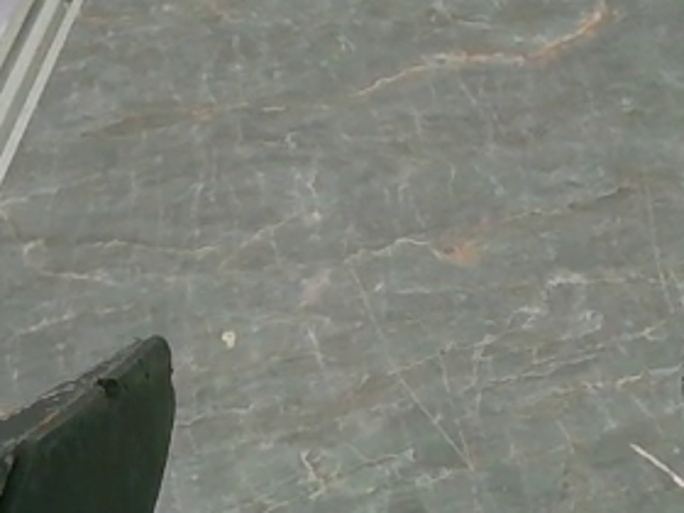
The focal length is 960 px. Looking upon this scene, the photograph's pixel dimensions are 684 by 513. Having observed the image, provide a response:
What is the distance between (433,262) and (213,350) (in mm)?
121

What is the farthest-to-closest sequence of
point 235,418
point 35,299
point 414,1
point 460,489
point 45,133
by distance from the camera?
point 414,1, point 45,133, point 35,299, point 235,418, point 460,489

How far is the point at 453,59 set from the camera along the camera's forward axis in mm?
589

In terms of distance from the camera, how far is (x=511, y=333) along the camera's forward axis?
0.474 metres

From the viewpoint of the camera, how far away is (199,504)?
0.437 m

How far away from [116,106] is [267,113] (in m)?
0.092

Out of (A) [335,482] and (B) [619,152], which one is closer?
(A) [335,482]

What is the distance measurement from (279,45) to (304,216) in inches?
5.45

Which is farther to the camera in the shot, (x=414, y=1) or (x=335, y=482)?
(x=414, y=1)

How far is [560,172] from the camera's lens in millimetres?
531

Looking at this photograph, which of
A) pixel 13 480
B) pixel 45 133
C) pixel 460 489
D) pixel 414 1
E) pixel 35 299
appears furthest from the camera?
pixel 414 1

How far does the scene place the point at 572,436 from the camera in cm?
43.9

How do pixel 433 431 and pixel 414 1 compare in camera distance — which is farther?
pixel 414 1

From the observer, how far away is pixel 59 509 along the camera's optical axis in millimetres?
109

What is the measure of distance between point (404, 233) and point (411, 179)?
0.037m

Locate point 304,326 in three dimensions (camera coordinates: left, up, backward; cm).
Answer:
(1.8, -3.5, -48.7)

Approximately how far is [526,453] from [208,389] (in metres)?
0.154

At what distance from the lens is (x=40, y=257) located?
525 millimetres

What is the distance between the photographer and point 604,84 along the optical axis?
56.8 cm

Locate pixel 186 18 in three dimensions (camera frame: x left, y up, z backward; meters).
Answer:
(0.099, 0.154, -0.630)

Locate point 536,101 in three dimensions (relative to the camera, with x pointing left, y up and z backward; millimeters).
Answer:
(-117, 93, -564)

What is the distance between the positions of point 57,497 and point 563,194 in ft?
1.460

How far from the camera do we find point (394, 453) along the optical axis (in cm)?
44.2
